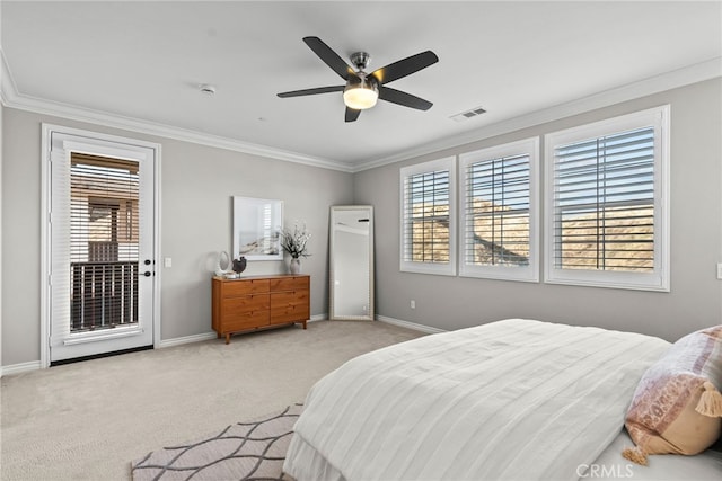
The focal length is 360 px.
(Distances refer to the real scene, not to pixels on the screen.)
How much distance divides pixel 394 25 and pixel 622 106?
2378mm

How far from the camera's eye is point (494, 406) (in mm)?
1276

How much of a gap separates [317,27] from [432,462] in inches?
97.2

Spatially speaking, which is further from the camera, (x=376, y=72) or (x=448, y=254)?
(x=448, y=254)

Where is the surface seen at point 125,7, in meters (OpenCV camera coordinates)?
(-1.40, -1.39, 2.17)

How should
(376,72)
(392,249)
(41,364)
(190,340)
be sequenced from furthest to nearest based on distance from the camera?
1. (392,249)
2. (190,340)
3. (41,364)
4. (376,72)

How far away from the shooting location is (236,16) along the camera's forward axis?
7.40 feet

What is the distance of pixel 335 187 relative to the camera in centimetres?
611

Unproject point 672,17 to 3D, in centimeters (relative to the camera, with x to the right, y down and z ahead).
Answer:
(194, -139, 226)

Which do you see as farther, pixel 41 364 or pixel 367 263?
pixel 367 263

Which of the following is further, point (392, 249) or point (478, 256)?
point (392, 249)

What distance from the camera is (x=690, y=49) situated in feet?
8.63

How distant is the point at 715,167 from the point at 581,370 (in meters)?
2.41

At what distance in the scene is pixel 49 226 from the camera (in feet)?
12.0

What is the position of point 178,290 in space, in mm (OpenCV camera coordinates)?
(-2258, 615, 4496)

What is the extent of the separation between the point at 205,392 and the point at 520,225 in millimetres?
3559

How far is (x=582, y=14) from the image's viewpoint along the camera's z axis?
2227 millimetres

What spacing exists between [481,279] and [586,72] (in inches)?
94.9

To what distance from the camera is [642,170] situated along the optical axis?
10.4 feet

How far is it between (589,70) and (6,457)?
15.6 feet

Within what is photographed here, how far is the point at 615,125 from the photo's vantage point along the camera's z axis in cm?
334

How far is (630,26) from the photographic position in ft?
7.70

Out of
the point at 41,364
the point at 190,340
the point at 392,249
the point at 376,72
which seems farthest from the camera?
the point at 392,249
